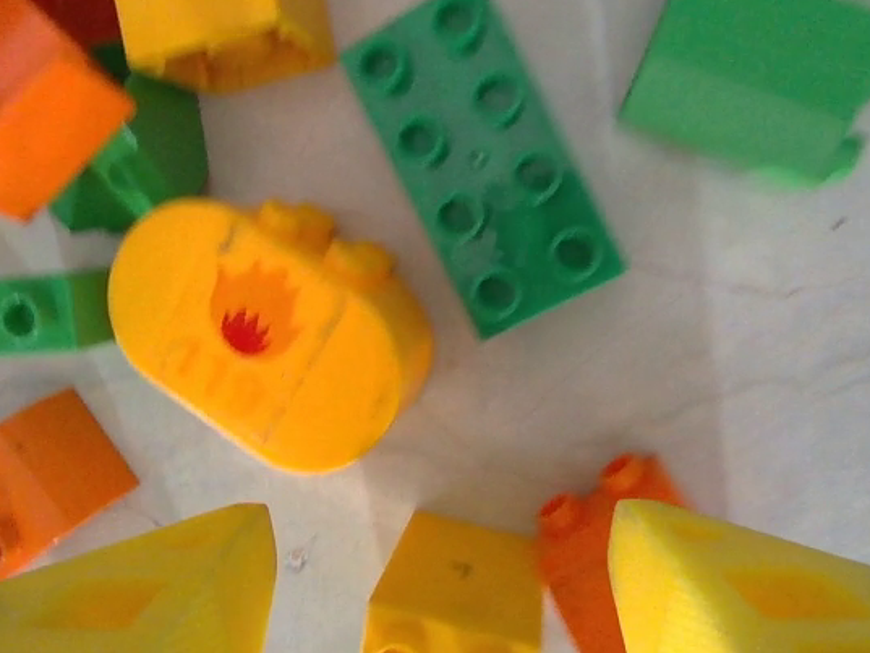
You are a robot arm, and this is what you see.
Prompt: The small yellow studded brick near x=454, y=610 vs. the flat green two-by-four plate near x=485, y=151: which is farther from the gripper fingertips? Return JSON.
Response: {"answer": "flat green two-by-four plate"}

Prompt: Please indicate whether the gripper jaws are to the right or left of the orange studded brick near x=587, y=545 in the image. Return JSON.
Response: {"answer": "left"}

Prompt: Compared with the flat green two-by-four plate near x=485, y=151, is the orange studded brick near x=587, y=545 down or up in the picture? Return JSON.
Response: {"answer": "down"}

